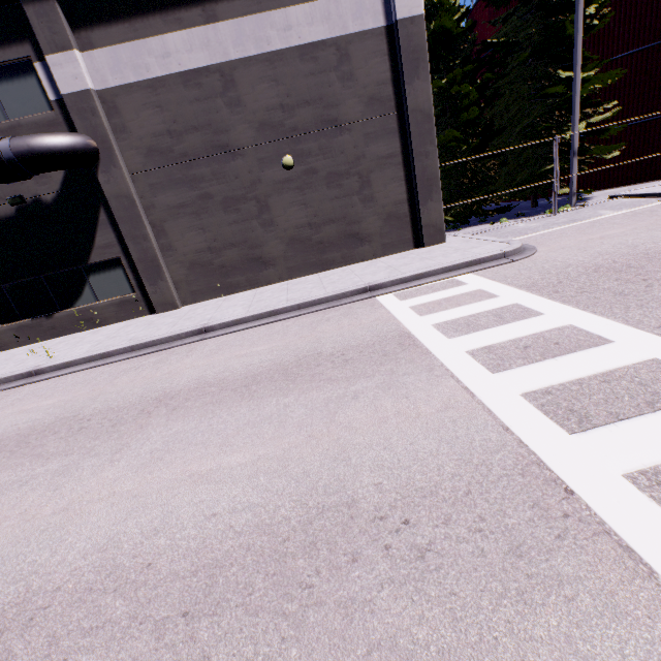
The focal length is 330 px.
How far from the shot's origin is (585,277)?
24.2ft

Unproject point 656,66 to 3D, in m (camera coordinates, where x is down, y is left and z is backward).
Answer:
(-12.47, -15.40, -15.62)

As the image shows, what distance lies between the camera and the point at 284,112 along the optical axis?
1150 cm

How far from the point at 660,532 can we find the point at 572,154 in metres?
16.5

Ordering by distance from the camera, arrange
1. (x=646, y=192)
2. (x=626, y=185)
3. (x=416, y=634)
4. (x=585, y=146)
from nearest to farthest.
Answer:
1. (x=416, y=634)
2. (x=646, y=192)
3. (x=585, y=146)
4. (x=626, y=185)

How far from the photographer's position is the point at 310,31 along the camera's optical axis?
10.8 metres

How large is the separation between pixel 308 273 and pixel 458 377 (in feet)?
31.2

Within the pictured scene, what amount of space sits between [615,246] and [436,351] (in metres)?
7.18

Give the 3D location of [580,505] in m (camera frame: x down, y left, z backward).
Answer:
(1.46, -2.09, -2.75)

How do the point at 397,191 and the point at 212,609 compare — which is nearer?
the point at 212,609

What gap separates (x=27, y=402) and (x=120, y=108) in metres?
9.54

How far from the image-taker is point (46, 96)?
1071 cm

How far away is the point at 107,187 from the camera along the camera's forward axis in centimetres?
1143

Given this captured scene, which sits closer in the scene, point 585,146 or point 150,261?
point 150,261

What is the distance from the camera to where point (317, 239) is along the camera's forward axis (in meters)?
13.0

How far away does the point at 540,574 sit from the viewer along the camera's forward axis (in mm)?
2365

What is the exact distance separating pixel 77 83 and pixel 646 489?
1591cm

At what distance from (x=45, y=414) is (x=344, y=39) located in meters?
13.8

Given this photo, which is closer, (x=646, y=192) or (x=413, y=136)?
(x=413, y=136)

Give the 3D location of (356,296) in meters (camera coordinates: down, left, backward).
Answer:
(-0.99, -0.78, -9.73)

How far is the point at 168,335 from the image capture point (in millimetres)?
9648

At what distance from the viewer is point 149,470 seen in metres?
4.47

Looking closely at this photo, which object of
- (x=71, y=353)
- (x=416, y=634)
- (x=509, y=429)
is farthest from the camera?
(x=71, y=353)
